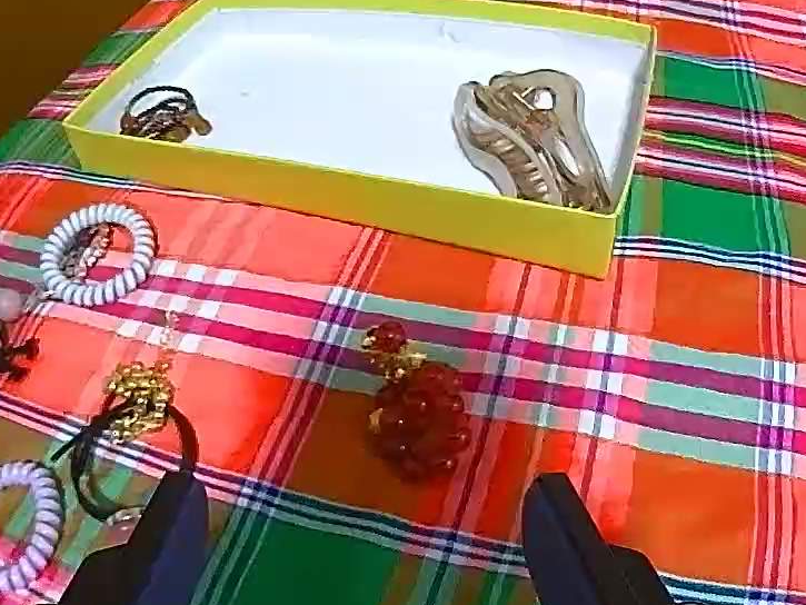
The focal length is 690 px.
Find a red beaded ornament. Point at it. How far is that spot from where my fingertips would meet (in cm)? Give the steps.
Where the fingertips would meet: at (366, 505), depth ≈ 12.9 cm
Red beaded ornament: at (417, 410), depth ≈ 21.1 cm
Forward = object depth - fingertip depth = 21.1 - 12.9 = 8.2 cm
Right of the fingertips ≈ 1.6 cm
Down from the fingertips ≈ -0.7 cm
Distance = √(forward² + right² + down²) = √(8.2² + 1.6² + (-0.7)²) = 8.4 cm
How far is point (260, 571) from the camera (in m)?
0.202
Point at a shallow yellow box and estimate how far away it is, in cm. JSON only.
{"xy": [417, 59], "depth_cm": 36.4}
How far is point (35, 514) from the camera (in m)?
0.219
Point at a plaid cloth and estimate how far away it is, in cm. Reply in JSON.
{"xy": [799, 395], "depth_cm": 20.6}
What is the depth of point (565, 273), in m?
0.258
